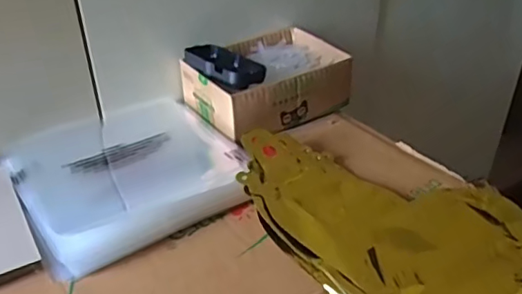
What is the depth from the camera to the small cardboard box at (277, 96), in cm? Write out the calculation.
Edge pixels: (189, 107), (352, 57)
Physical span across the line of sight: about 21.8 cm
Span in pixels = sqrt((352 - 189)^2 + (107 - 57)^2) = 170 px
Focal length: about 540 px
Depth = focal length * physical span / span in pixels = 540 * 21.8 / 170 = 69.2 cm
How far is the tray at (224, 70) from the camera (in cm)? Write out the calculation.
Edge pixels: (184, 49), (262, 83)
Physical span across the line of sight: about 10.2 cm
Span in pixels = sqrt((262 - 184)^2 + (83 - 49)^2) = 85 px
Depth = focal length * physical span / span in pixels = 540 * 10.2 / 85 = 64.8 cm
